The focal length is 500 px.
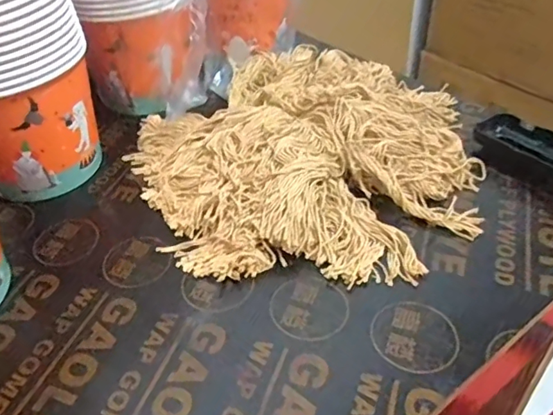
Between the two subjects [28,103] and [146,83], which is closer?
[28,103]

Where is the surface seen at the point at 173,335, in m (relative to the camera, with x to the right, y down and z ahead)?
(-0.083, 0.102, 0.396)

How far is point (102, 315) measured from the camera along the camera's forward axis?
41.4cm

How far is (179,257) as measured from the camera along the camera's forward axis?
45.6 cm

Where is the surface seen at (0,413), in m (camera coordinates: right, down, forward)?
(-0.200, 0.149, 0.350)

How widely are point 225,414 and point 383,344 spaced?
0.128 meters

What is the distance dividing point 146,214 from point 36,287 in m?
0.125

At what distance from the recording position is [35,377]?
370 millimetres

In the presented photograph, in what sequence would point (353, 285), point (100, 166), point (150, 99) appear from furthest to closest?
point (150, 99) > point (100, 166) > point (353, 285)

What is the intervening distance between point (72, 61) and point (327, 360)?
1.225 feet

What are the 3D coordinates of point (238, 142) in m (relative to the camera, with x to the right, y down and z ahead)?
(-0.039, -0.066, 0.507)

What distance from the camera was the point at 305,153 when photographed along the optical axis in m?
0.497

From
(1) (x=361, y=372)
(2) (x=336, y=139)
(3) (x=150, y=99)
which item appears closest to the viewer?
(1) (x=361, y=372)

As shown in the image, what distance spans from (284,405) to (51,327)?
20.4 centimetres

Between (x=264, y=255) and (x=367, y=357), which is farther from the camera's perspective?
(x=264, y=255)

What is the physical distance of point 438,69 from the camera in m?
1.522

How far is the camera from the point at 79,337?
39.8 cm

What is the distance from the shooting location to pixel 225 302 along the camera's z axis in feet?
1.375

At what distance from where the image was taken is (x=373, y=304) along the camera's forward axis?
1.357 ft

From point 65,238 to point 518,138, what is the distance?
483 millimetres

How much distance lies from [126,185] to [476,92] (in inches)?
50.89

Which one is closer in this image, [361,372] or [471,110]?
[361,372]

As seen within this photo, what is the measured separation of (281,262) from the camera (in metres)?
0.445
